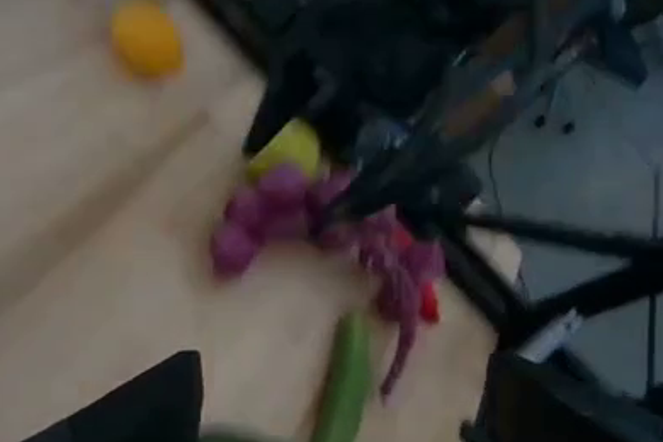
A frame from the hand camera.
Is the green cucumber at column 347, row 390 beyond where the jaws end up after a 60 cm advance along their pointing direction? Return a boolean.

false

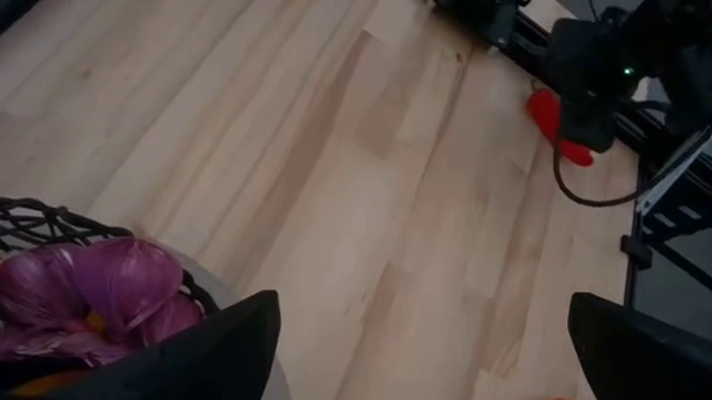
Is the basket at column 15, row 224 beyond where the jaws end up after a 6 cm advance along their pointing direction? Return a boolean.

true

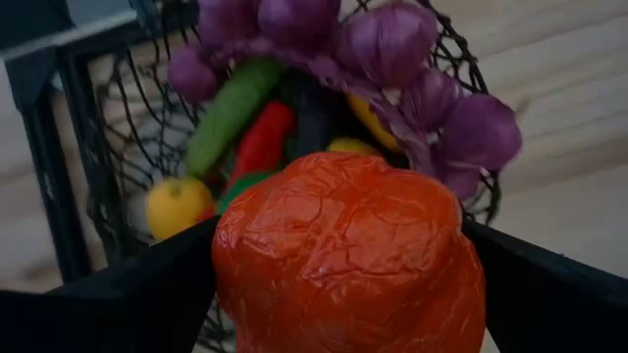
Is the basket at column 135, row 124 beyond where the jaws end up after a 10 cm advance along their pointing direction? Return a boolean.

true

